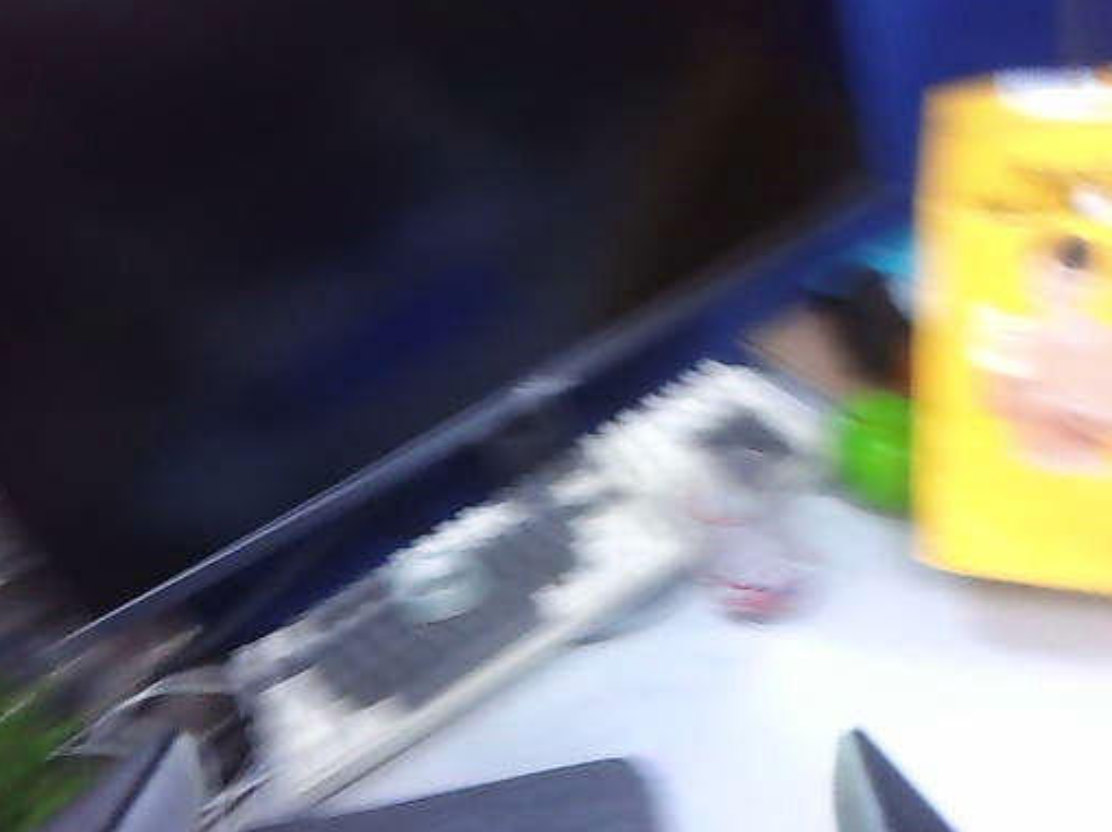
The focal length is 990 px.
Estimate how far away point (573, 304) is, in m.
0.638
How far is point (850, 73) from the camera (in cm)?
68.2
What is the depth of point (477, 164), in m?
0.575
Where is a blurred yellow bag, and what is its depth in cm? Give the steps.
Pixel: (1069, 346)
Endpoints: (1070, 589), (1086, 72)
Apparent size = √((1086 - 1070)² + (589 - 72)²) = 517 px
Real size ≈ 29.0 cm
Depth = focal length × real size / apparent size = 990 × 29.0 / 517 = 55.5 cm
